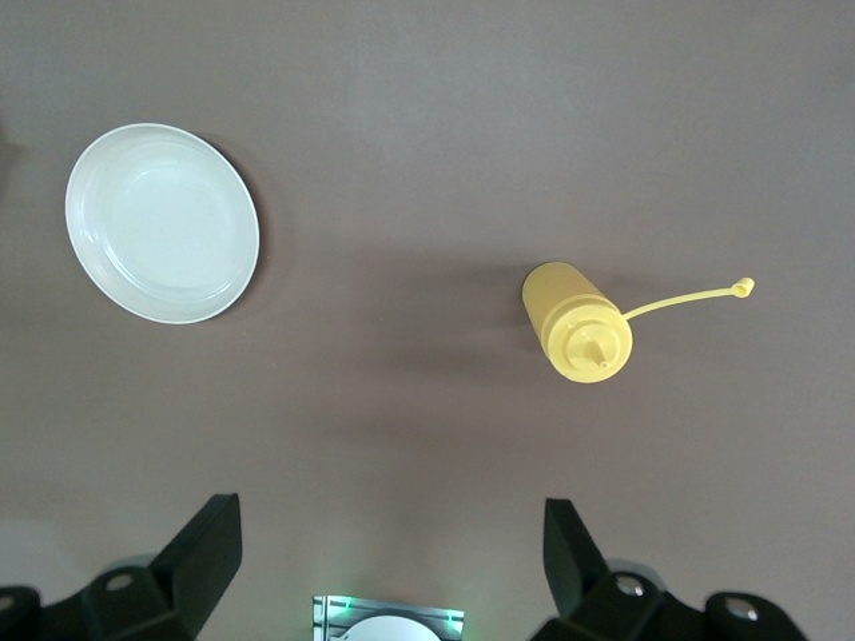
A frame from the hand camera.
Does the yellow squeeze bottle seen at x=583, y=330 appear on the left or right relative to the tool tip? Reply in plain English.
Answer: I'm going with right.
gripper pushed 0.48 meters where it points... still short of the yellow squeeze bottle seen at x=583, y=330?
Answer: No
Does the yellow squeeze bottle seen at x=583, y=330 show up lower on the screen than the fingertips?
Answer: No.
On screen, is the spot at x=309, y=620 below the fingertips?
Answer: Yes.
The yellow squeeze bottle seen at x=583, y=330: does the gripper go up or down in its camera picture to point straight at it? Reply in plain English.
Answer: Shift up.
